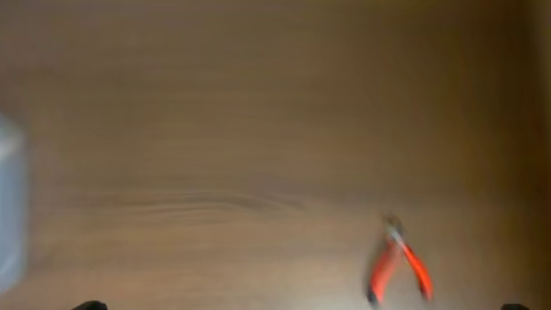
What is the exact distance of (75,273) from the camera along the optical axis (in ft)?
1.442

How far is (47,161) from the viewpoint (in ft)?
1.494

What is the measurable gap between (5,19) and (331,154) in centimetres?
40.7

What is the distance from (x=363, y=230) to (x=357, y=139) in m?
0.117

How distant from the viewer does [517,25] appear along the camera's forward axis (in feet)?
1.907

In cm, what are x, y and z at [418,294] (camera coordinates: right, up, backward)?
(18.4, -17.9, -49.2)

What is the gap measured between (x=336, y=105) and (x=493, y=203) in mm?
257

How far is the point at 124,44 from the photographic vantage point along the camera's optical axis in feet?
1.610

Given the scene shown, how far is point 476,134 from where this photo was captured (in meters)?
0.540

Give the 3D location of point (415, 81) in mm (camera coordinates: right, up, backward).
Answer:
(191, 100, -540)

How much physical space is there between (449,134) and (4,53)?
1.812 feet

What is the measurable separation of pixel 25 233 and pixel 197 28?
30.4 cm

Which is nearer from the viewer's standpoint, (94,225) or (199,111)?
(94,225)

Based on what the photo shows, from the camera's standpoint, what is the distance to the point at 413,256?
1.629 ft

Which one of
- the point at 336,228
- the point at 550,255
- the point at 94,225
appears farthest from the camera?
the point at 550,255

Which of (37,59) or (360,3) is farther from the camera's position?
(360,3)

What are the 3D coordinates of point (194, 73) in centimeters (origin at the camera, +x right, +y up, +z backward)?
(-9.7, 9.9, -49.7)

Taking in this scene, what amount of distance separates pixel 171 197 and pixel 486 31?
1.628 feet

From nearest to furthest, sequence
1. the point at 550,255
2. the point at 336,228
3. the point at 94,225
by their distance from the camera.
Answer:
the point at 94,225 → the point at 336,228 → the point at 550,255

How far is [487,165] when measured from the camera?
0.535m

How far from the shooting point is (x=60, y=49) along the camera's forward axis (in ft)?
1.570

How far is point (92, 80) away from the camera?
0.478 m
